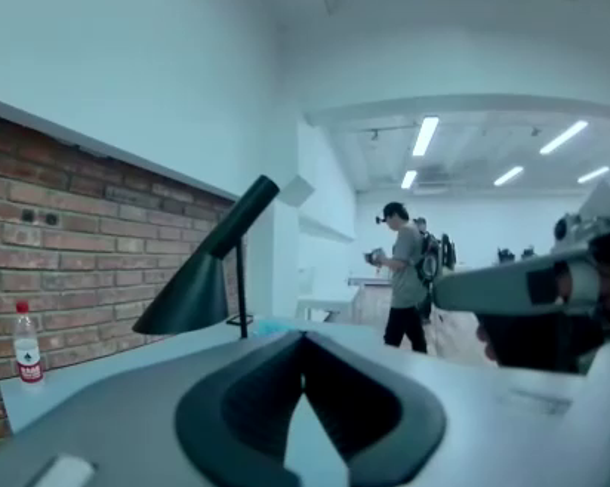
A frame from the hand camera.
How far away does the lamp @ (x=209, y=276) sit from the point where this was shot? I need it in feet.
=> 1.0 feet
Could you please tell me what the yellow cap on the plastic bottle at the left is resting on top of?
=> The bottle's cap is red, not yellow.
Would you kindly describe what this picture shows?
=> A dark gripper reaches over a pale tabletop with a black desk lamp and a bottle near a brick wall, while a person wearing a backpack and headgear stands in the bright room beyond.
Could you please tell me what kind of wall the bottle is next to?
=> The bottle is next to a brick wall.
